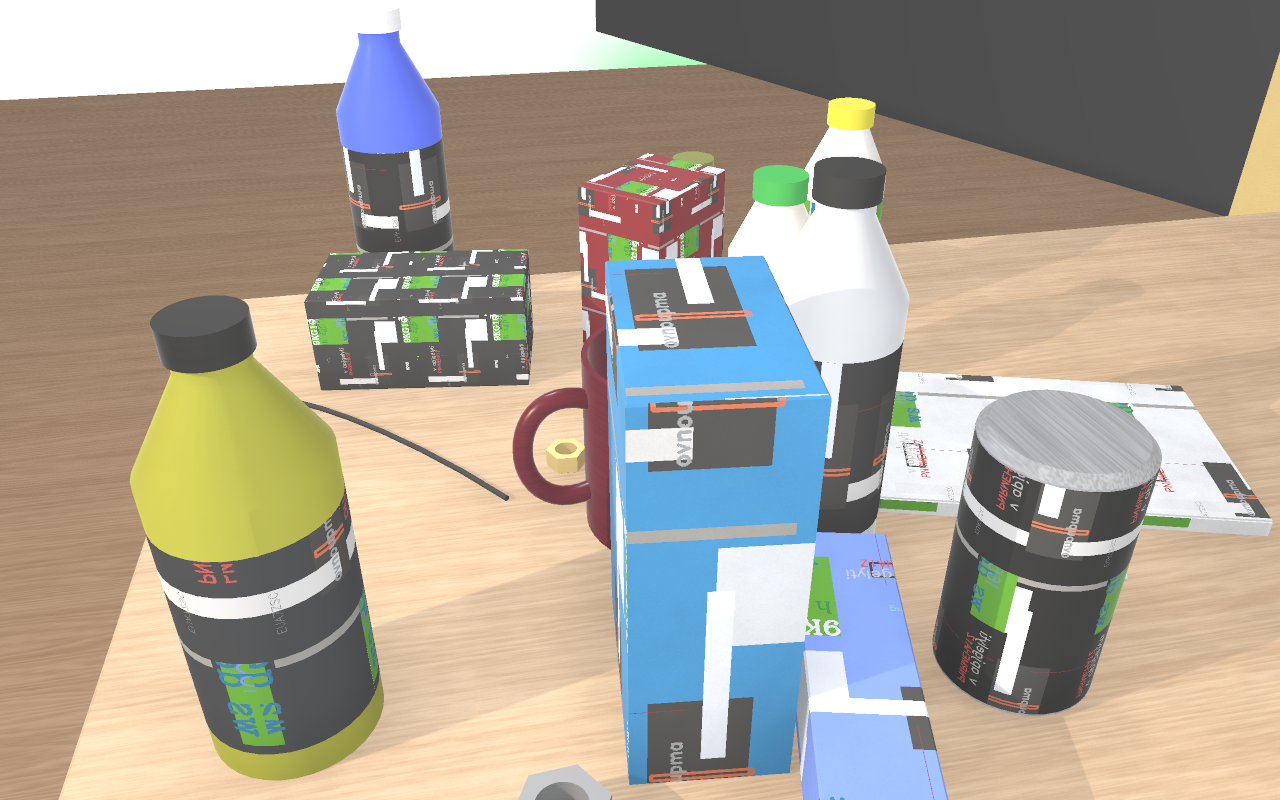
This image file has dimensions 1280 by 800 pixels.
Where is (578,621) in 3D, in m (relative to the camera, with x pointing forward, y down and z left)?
(0.468, 0.102, 0.028)

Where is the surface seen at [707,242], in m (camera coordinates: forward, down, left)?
(0.670, -0.104, -0.044)

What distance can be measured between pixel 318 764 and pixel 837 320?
10.83 inches

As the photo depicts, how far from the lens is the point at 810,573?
0.343m

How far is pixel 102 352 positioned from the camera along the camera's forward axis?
2477 millimetres

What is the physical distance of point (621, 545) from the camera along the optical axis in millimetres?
365

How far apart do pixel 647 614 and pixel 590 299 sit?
1.167 feet

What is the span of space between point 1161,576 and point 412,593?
1.186 ft

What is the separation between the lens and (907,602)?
0.478 metres

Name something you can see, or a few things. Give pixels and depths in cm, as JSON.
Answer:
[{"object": "bottle", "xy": [392, 143], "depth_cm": 65.7}]

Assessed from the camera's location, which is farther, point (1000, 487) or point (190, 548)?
point (1000, 487)

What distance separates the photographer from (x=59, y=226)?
3.181 meters

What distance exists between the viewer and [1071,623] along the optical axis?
38.9cm

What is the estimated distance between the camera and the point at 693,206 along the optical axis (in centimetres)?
64.0

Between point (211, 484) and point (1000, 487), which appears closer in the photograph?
point (211, 484)

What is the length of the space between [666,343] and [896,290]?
0.150m

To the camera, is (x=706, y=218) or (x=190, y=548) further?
(x=706, y=218)

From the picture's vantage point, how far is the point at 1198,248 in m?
0.840
